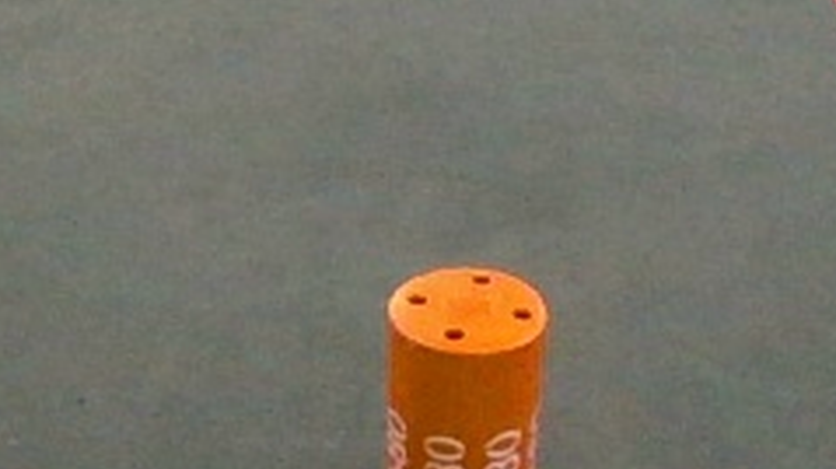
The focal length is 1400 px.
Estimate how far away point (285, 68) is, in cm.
75.9
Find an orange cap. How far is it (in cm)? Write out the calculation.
Position in the image: (463, 418)
Edges: (386, 421), (540, 421)
Size in the image = 540 - 386 = 154 px
Physical size ≈ 4.3 cm
Depth = focal length × physical size / size in the image = 1400 × 4.3 / 154 = 39.1 cm
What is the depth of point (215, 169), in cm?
64.1
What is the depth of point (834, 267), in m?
0.577
